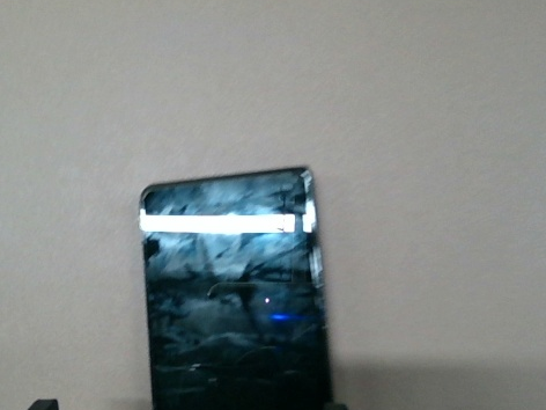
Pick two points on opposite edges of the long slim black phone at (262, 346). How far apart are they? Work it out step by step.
Actual size: about 7.0 cm
Opposite edges: (151, 354), (325, 343)
Apparent size = sqrt((325 - 151)^2 + (354 - 343)^2) = 174 px
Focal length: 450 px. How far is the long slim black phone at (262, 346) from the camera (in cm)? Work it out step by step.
Distance from the camera = focal length * actual size / apparent size = 450 * 7.0 / 174 = 18.1 cm
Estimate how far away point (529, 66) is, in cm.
18.1
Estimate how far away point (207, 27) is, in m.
0.20
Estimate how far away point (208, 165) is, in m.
0.19
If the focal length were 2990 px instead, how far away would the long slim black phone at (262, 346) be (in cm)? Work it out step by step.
Distance from the camera = focal length * actual size / apparent size = 2990 * 7.0 / 174 = 120.3 cm
